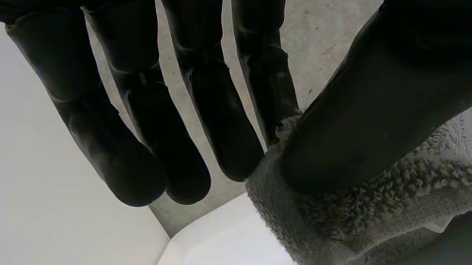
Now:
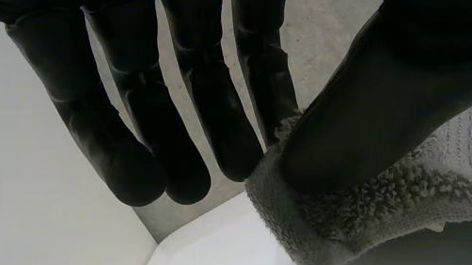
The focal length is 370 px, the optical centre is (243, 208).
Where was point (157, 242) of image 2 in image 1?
[170, 237]
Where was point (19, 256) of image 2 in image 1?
[31, 251]
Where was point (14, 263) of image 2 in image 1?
[26, 259]
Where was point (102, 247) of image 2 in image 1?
[115, 242]
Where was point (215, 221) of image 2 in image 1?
[230, 215]
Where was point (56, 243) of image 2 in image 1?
[69, 238]
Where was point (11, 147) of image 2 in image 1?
[23, 138]
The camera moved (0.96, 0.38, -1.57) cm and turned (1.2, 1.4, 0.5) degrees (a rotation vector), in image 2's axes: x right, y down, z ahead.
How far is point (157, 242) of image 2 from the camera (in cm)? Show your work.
In image 1: (170, 237)
Lens distortion: small
Corrected for the turn = (170, 237) rotated by (-1.2, -1.4, -0.5) degrees = (161, 246)
Disparity in x = 161 − 157 = 4 px, too small to triangulate
Depth by eye ≈ 71.4 cm
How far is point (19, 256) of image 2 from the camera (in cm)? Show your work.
In image 1: (31, 251)
Lens distortion: small
Corrected for the turn = (31, 251) rotated by (-1.2, -1.4, -0.5) degrees = (19, 261)
Disparity in y = 261 − 256 = 5 px, too small to triangulate
Depth by eye ≈ 38.1 cm
